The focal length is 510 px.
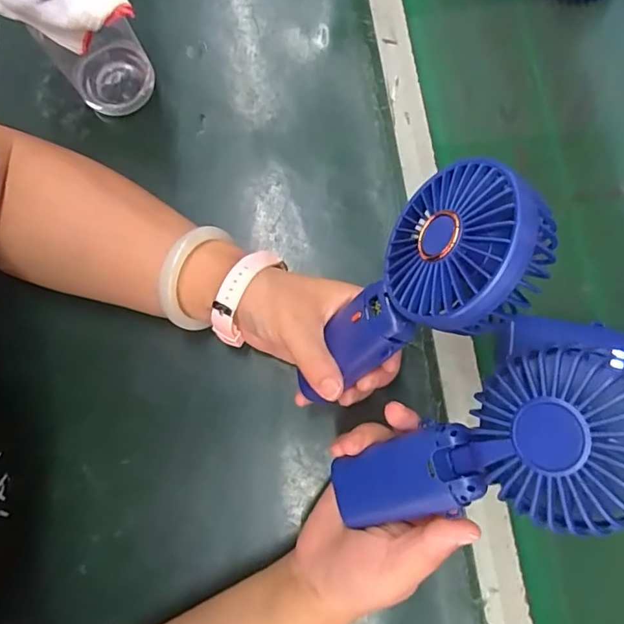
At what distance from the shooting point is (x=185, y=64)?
0.442 meters

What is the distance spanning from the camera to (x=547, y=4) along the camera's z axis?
46.1cm

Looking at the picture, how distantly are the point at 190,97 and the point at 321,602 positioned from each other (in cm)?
39.6

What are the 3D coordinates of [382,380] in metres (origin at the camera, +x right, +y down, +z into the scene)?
(0.044, 0.042, 0.322)

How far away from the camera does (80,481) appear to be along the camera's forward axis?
0.385 meters

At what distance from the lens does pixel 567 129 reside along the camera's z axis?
0.428 meters

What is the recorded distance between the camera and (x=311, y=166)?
420mm

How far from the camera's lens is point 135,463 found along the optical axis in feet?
1.270

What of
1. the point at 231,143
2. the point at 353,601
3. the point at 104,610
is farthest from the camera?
the point at 231,143

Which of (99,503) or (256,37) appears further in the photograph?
(256,37)

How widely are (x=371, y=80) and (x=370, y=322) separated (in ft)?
0.801

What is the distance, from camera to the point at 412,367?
396mm

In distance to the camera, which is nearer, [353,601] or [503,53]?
[353,601]

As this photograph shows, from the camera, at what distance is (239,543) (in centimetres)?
37.0

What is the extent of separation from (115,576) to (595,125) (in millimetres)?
518

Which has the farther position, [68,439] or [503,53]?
[503,53]

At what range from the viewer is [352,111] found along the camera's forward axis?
1.387 feet

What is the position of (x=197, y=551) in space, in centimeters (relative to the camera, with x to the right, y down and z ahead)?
(-8.2, 17.1, 37.3)

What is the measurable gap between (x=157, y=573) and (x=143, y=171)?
0.314 metres

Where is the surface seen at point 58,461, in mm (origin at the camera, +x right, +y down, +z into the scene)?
(-188, 110, 385)

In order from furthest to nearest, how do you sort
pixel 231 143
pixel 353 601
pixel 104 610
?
pixel 231 143, pixel 104 610, pixel 353 601

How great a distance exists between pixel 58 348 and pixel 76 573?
0.537 ft

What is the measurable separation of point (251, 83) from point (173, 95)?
0.069 meters
